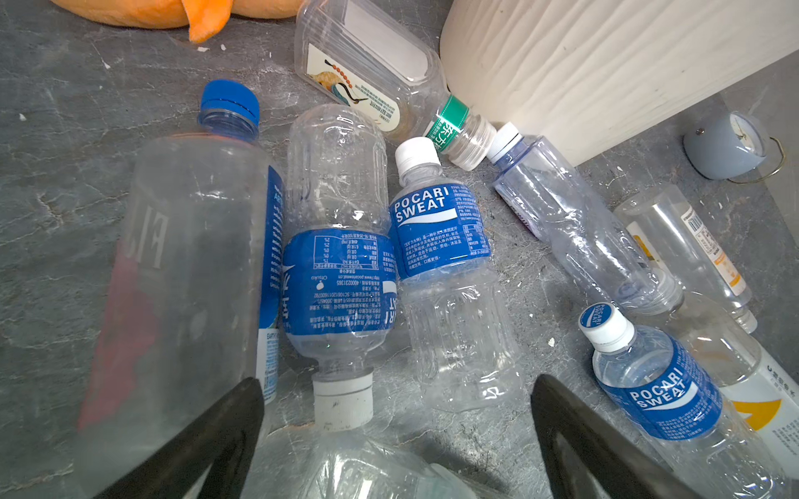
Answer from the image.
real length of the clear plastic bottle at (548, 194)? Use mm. 186 mm
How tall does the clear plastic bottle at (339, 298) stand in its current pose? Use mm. 64 mm
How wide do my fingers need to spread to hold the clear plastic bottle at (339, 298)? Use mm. 58 mm
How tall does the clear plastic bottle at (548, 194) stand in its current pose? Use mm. 53 mm
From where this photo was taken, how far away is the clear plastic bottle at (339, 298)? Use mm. 131 mm
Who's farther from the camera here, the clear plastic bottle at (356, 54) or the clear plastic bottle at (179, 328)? the clear plastic bottle at (356, 54)
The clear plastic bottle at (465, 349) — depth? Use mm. 152 mm
